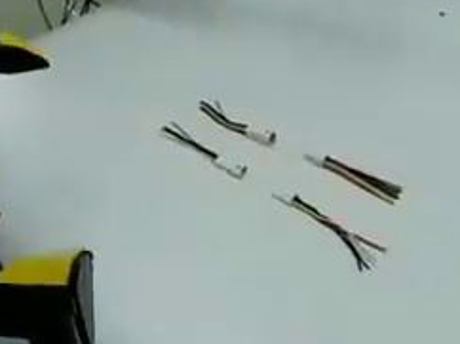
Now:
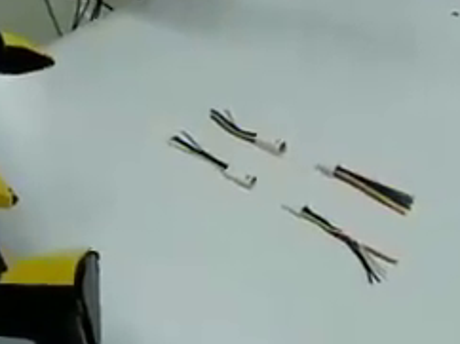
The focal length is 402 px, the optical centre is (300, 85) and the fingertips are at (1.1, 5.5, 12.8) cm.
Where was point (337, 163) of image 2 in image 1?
[326, 154]
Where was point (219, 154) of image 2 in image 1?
[209, 145]
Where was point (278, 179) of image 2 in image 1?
[268, 169]
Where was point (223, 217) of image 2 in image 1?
[212, 208]
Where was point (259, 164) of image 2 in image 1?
[249, 154]
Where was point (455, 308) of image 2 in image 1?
[445, 298]
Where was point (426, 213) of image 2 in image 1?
[416, 205]
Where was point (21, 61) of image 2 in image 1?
[16, 60]
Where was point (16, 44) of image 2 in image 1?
[11, 43]
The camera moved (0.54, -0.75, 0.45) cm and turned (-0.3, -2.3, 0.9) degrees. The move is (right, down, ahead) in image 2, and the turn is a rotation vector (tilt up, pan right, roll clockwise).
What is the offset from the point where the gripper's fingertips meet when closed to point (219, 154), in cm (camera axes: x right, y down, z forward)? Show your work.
Same point in image 1: (209, 145)
Lens distortion: small
With the camera's turn undone = (209, 145) rotated by (0.3, 2.3, -0.9) degrees = (227, 144)
Parallax in y = 144 - 154 = -10 px
Pixels from centre = 144 - 85 = 59 px
Depth = (focal length · move down - pixels from centre · move ahead) / parallax = (402 · (-0.75) - 59 · 0.45) / (-10) = (-301.5 - 26.55) / (-10) = -328.05 / (-10) = 32.8 cm
Right of the camera ≈ -6.8 cm
Down from the camera ≈ 5.9 cm
From the fingertips = (right, down, depth) - fingertips = (-6.8, 5.9, 32.8) - (1.1, 5.5, 12.8) = (-7.9, 0.4, 20.0) cm
Would the fingertips close on that exact spot? no
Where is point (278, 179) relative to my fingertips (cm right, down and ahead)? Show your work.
Same point in image 1: (268, 169)
Lens distortion: too large to triangulate
Depth by eye ≈ 30.9 cm
Right of the camera ≈ -1.8 cm
Down from the camera ≈ 7.4 cm
From the fingertips = (right, down, depth) - fingertips = (-1.8, 7.4, 30.9) - (1.1, 5.5, 12.8) = (-2.9, 1.9, 18.1) cm
Would the fingertips close on that exact spot? no
